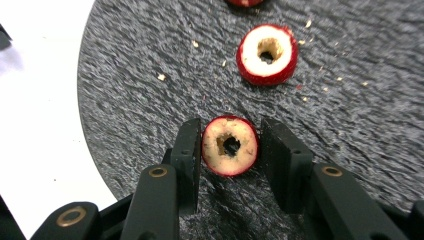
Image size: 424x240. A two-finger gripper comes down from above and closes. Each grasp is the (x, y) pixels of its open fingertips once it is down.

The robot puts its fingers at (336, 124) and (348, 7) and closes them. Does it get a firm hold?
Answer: No

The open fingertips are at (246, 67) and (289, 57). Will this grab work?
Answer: No

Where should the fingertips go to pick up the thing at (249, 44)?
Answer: [[221, 72], [319, 51]]

